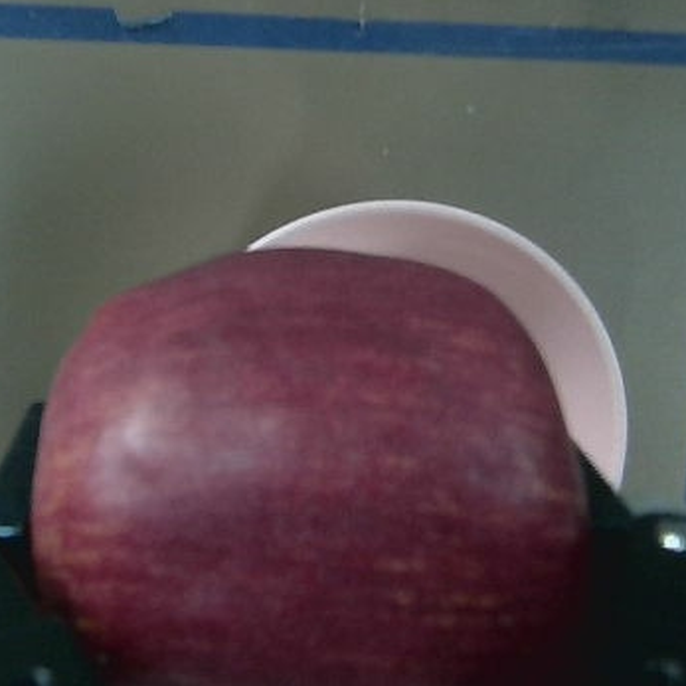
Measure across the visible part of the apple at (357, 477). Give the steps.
True span ≈ 6.6 cm
Endpoints: (36, 477), (580, 477)
Apparent span = 580 - 36 = 544 px
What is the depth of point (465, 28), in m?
0.27
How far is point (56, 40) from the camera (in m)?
0.26
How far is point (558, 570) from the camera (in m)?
0.10
